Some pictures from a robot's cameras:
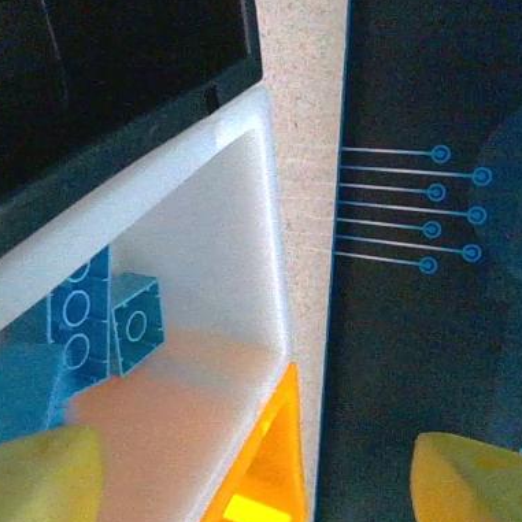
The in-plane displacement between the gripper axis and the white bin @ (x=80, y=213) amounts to 3 cm to the left and 3 cm up.
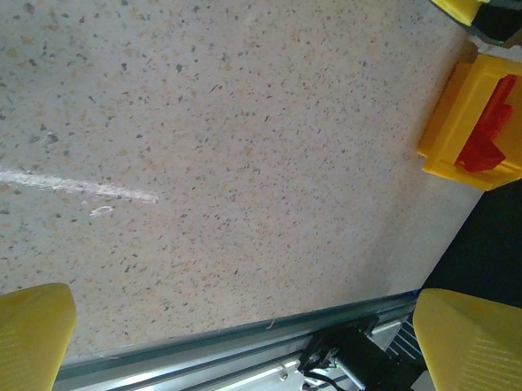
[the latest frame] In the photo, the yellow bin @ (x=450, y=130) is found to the right of the gripper.
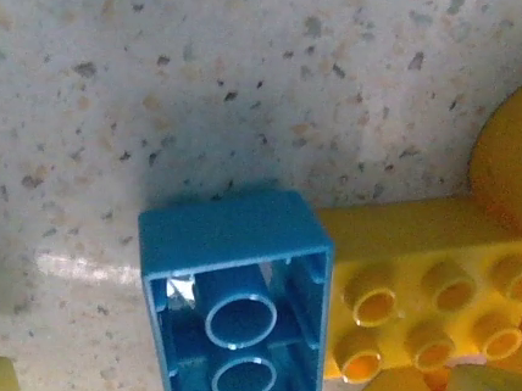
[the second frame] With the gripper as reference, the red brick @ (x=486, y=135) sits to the right.
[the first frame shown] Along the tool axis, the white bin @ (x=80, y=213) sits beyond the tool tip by 3 cm.
